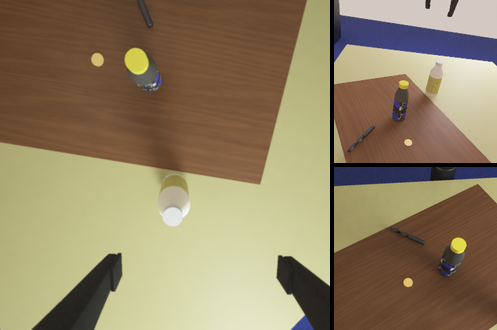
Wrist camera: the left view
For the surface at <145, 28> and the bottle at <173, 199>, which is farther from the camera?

The surface at <145, 28>.

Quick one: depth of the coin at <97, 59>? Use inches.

Approx. 17.0 inches.

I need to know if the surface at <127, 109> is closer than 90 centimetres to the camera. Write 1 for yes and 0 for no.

1

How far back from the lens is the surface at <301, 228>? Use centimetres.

Approx. 47.7 centimetres.

